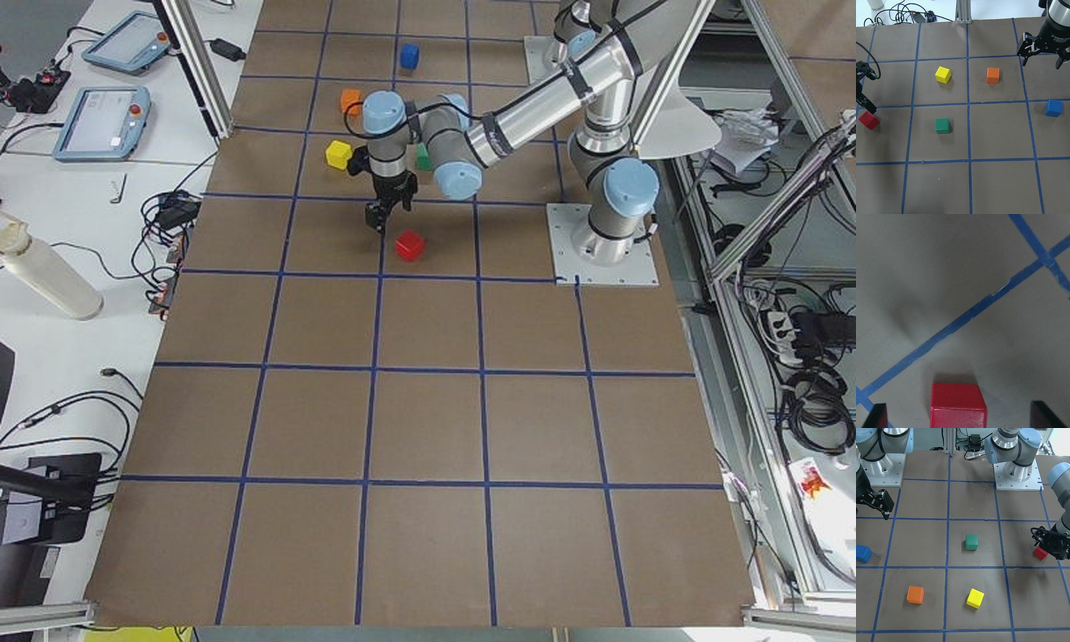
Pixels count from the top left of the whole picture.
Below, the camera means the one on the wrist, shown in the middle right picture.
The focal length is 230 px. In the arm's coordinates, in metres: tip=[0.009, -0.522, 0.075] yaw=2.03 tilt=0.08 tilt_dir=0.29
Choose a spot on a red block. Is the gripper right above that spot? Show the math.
Red block: pixel (958, 410)
Spot straight below the gripper: (952, 365)
Error right in the picture ≈ 0.003 m
Error up in the picture ≈ -0.021 m
Picture right, in the arm's axes = (cos(yaw), sin(yaw)) = (cos(2.03), sin(2.03)) = (-0.443, 0.896)
Picture up, in the arm's axes = (-sin(yaw), cos(yaw)) = (-0.896, -0.443)
Move = error right * picture right + error up * picture up = 0.003 * (-0.443, 0.896) + (-0.021) * (-0.896, -0.443) = (0.017, 0.012) m
Goal = tip + move = (0.009, -0.522) + (0.017, 0.012) = (0.026, -0.510) m
Length of the move = sqrt(0.017^2 + 0.012^2) = 0.021 m
Lined up (within 0.02 m)? 0.021 >= 0.02, so no
